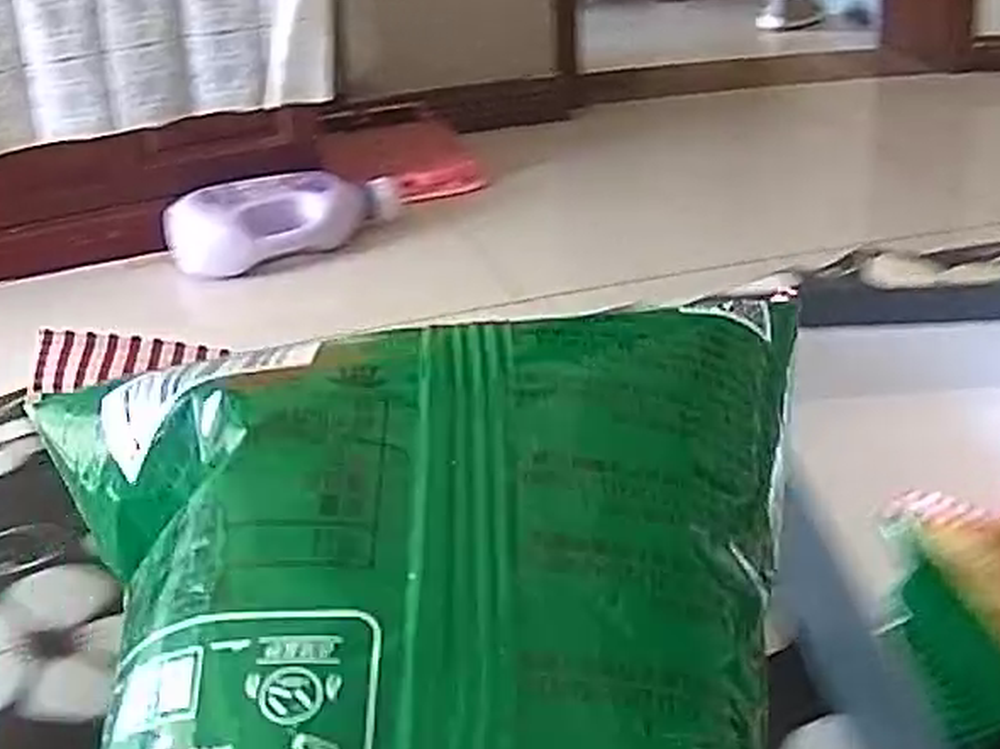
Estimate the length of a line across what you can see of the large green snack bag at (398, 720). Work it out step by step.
Physical size ≈ 6.3 cm
Edge pixels: (99, 739), (763, 699)
Size in pixels = sqrt((763 - 99)^2 + (739 - 699)^2) = 665 px
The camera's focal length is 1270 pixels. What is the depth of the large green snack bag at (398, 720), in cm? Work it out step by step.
Distance from the camera = focal length * physical size / size in pixels = 1270 * 6.3 / 665 = 12.0 cm
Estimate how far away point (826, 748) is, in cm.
29.3
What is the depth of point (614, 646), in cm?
11.3
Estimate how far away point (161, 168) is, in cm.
175.7
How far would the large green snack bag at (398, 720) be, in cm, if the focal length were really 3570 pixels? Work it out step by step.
Distance from the camera = focal length * physical size / size in pixels = 3570 * 6.3 / 665 = 33.8 cm
